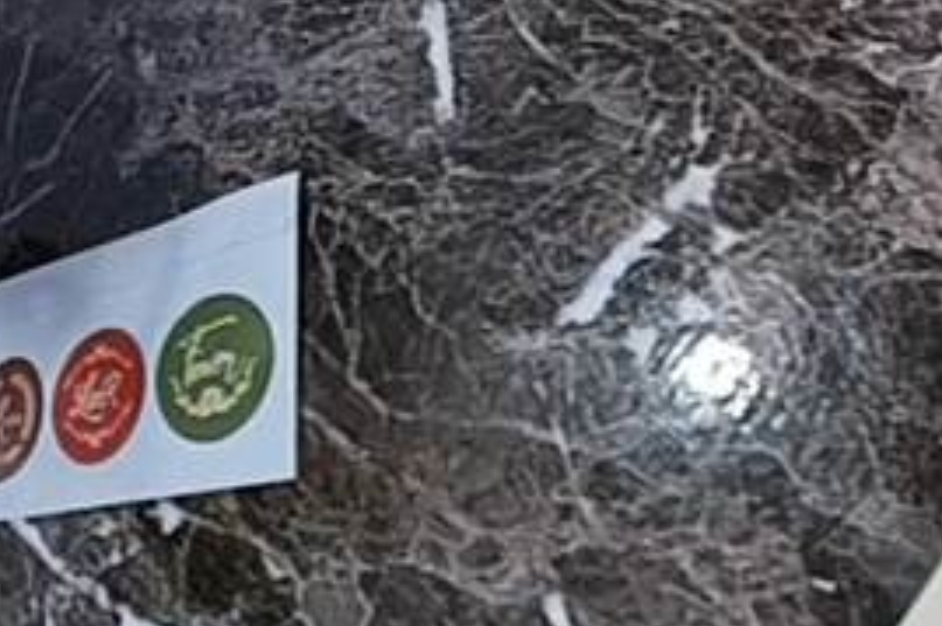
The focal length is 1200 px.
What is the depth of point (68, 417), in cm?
28.1
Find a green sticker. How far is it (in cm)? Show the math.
Location: (218, 361)
Opposite edges: (215, 299), (215, 442)
Apparent size = 442 - 299 = 143 px
Physical size ~ 3.2 cm
Depth = focal length * physical size / apparent size = 1200 * 3.2 / 143 = 26.9 cm
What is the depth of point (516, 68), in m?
0.230
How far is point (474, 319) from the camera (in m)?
0.222
